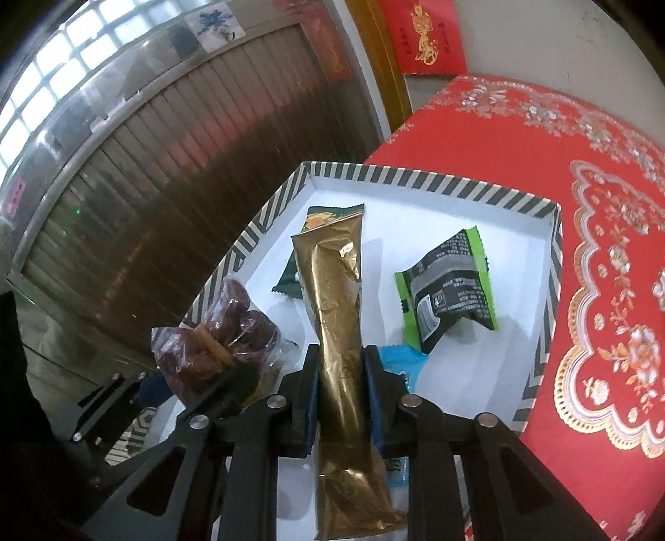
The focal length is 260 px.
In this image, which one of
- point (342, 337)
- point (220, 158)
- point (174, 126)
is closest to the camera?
point (342, 337)

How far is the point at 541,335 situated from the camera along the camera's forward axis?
0.102 meters

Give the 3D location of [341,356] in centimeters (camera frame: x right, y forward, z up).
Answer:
(0.1, 10.1, -2.8)

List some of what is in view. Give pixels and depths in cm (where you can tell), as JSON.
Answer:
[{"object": "blue-and-white packet", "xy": [400, 361], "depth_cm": 12.7}, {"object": "red flowered cloth", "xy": [602, 232]}, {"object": "long gold foil packet", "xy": [339, 316], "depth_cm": 11.0}]

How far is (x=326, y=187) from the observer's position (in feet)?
0.780

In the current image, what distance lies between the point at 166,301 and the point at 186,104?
11.91 inches

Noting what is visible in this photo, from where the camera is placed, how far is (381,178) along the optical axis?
193 mm

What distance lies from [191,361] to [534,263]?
0.218 m

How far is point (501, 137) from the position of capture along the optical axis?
219mm

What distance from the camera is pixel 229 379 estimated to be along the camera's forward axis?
11.4cm

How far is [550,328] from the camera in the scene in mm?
91

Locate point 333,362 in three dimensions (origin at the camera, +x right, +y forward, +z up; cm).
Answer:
(-0.2, 9.9, -3.0)

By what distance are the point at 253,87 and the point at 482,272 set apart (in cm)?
42.1

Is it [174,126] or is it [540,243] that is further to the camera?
[174,126]

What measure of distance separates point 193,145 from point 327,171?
9.04 inches

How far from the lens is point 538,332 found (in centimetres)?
10.8

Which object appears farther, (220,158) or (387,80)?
(387,80)

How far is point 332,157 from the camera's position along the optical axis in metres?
0.507
